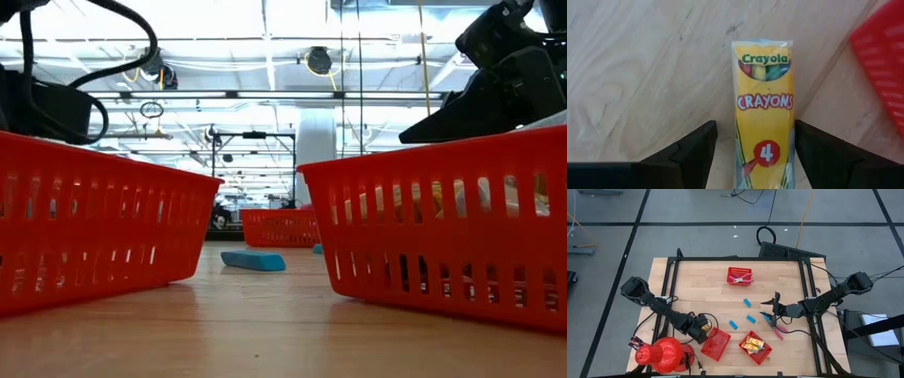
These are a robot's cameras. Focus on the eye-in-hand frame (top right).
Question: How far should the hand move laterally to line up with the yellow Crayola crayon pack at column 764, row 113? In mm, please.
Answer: 4 mm right.

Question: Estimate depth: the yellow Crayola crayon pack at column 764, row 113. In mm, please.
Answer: Approximately 85 mm.

